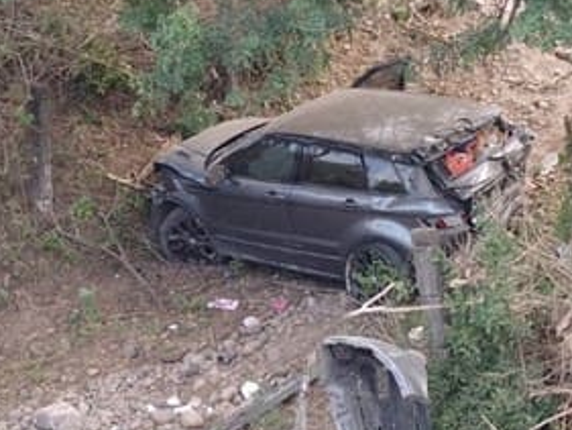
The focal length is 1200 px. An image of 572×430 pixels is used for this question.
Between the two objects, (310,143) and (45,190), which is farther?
(45,190)

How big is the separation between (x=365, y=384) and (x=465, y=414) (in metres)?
0.85

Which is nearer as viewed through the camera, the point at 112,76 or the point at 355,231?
the point at 355,231

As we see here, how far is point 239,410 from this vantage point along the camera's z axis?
30.5 ft

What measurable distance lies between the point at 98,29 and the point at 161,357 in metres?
3.28

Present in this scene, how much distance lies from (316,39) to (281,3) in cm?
53

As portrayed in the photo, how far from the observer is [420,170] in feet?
32.3

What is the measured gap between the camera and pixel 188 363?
10.0 metres

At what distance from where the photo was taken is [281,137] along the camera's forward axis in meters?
10.6

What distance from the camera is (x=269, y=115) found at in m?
13.4

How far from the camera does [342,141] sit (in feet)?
33.5

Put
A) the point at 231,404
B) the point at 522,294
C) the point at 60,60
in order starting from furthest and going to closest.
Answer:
the point at 60,60 → the point at 231,404 → the point at 522,294

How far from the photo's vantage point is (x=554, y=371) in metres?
7.78

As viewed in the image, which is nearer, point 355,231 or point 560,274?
point 560,274

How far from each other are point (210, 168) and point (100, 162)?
2.35m

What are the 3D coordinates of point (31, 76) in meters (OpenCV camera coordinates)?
(-2.44, -1.34, 11.69)

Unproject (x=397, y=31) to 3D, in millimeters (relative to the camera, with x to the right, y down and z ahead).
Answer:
(1378, -2258, 14577)

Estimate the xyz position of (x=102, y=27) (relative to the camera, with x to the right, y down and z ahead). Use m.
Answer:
(-1.74, -1.79, 11.51)

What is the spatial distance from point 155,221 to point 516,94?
4912mm

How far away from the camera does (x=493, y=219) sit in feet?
27.7

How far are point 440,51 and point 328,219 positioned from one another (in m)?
1.94

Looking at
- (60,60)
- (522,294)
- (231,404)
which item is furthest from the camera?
(60,60)

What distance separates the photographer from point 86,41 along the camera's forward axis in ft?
37.6
